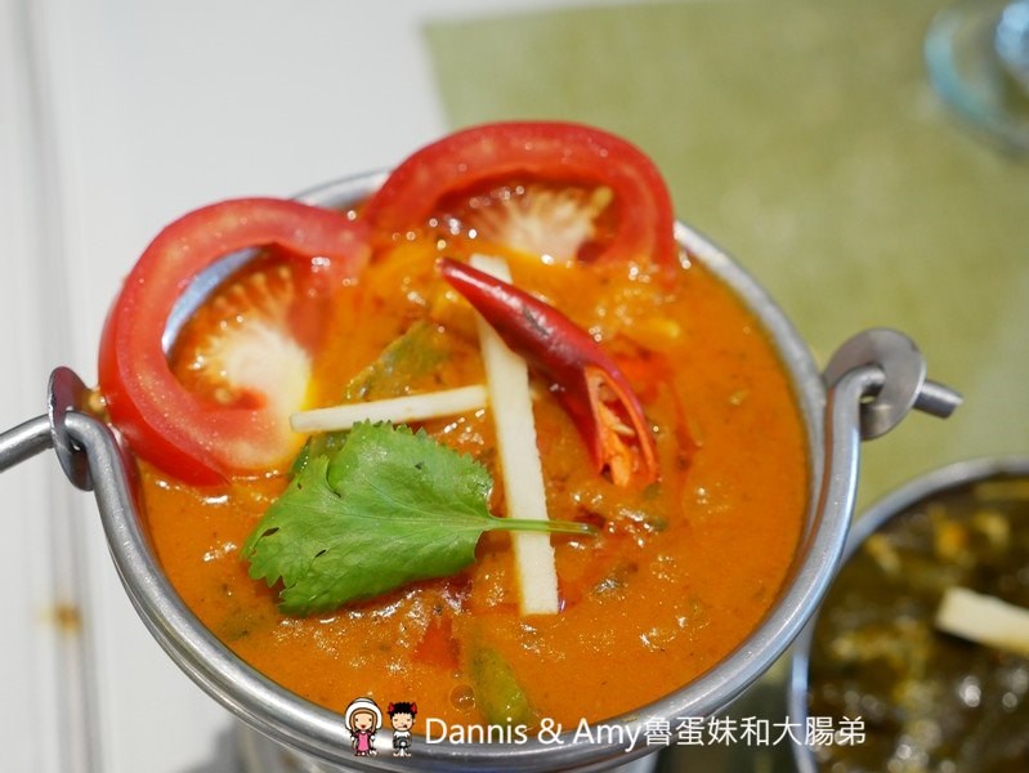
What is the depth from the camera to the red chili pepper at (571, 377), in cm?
25.6
